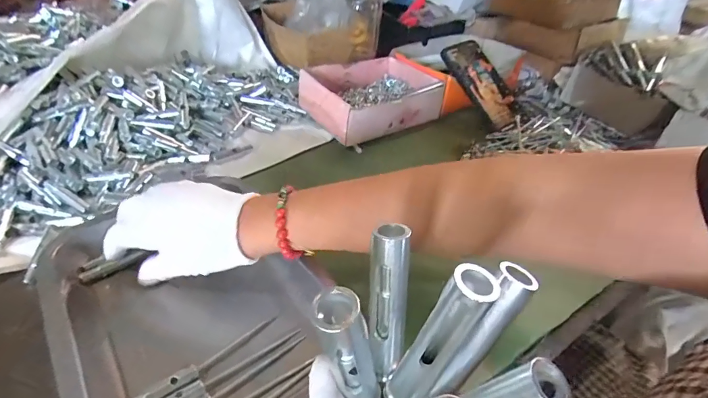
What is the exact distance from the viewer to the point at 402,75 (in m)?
0.621

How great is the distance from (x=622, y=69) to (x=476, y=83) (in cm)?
22.4

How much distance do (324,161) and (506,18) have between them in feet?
1.604

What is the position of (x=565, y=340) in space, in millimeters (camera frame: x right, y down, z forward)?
(179, 120, 335)

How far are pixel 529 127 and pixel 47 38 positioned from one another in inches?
30.09

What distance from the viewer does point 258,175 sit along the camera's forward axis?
482mm

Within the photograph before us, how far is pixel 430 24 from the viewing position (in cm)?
69.8

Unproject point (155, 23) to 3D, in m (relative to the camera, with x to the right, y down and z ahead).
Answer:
(-0.291, -0.257, 0.579)

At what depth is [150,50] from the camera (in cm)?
61.3

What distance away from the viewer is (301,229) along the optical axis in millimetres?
323

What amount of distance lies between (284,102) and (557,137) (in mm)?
387

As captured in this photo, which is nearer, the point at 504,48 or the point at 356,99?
the point at 356,99

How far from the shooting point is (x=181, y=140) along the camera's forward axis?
0.502 m

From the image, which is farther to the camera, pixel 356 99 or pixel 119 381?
pixel 356 99

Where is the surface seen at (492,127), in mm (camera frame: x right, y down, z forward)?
(196, -101, 556)

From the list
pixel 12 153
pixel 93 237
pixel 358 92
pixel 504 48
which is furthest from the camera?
pixel 504 48

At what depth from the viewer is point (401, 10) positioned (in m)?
0.732

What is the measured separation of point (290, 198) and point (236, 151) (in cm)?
20.0

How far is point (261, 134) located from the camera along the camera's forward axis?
1.780 feet

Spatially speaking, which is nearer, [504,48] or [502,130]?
[502,130]

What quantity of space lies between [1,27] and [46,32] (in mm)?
58

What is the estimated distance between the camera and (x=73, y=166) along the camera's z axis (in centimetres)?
42.4

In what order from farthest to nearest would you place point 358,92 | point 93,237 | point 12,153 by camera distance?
1. point 358,92
2. point 12,153
3. point 93,237
